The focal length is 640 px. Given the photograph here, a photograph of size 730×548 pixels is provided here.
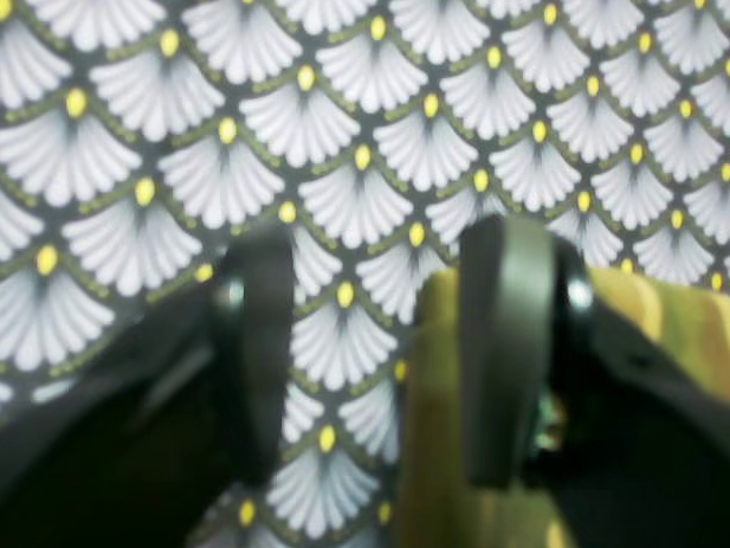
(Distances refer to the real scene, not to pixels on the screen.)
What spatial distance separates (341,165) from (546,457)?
115mm

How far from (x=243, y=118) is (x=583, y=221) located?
0.113 meters

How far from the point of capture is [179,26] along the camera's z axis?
0.582 feet

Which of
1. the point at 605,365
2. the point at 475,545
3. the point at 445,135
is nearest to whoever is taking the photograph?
the point at 605,365

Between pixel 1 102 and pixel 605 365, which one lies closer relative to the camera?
pixel 605 365

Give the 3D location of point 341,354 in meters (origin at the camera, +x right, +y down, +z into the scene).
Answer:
(-0.007, 0.023, 0.181)

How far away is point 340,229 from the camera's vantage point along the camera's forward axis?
18.5 cm

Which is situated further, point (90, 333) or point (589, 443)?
point (90, 333)

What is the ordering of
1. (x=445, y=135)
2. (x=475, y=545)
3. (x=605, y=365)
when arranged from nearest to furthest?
(x=605, y=365), (x=475, y=545), (x=445, y=135)

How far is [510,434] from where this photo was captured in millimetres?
92

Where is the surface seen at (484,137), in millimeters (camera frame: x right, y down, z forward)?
(38, -43, 203)

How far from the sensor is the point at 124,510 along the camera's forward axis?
78 millimetres

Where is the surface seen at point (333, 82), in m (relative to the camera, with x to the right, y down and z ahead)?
(-0.009, -0.055, 0.189)

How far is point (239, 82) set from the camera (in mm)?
181

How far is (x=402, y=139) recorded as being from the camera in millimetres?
194

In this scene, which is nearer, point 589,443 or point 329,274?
point 589,443

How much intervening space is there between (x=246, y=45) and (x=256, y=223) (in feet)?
0.163

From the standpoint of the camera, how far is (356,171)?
18.9 cm

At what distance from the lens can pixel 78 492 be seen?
0.070m

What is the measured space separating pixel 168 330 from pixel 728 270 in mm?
209

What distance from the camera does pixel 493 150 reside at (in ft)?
0.669

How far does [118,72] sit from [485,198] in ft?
0.360

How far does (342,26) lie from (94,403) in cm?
14.8
